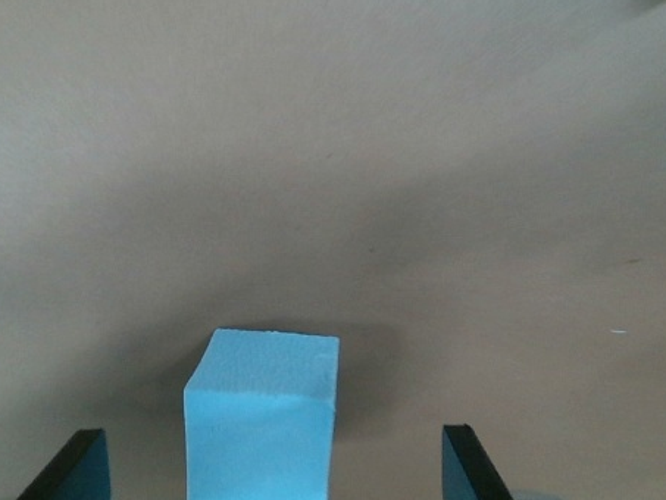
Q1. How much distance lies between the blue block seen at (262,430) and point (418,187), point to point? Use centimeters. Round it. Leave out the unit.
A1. 12

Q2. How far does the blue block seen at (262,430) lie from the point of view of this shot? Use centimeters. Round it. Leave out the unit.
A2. 20

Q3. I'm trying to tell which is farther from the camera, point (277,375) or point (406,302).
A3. point (406,302)

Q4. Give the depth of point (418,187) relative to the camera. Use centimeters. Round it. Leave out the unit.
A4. 25

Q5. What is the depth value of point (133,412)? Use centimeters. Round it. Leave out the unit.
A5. 28

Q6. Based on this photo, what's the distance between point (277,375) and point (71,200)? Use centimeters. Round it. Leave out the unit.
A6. 12

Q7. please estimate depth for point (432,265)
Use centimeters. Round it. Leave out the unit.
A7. 26

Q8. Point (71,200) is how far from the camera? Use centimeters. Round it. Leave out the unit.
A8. 25

